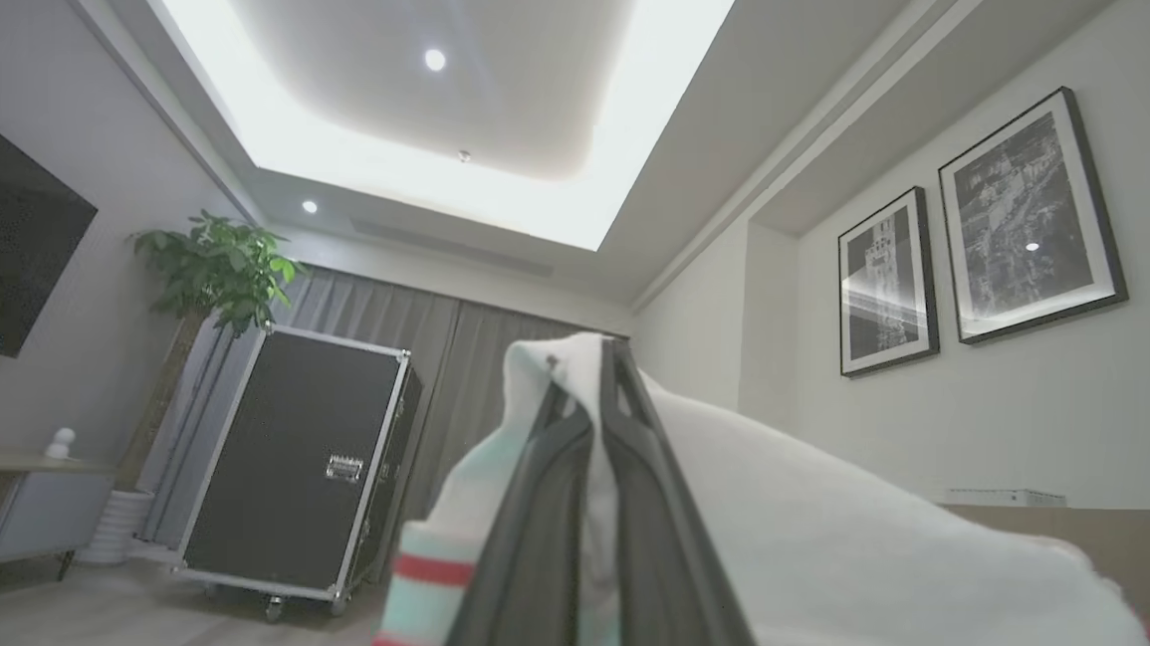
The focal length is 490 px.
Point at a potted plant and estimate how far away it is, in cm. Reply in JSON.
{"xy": [215, 272], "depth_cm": 263.1}
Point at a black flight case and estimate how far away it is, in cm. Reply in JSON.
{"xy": [295, 462], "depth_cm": 225.3}
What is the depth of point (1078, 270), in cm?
111.2
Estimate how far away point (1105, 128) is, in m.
1.142
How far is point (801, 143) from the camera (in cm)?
205.0
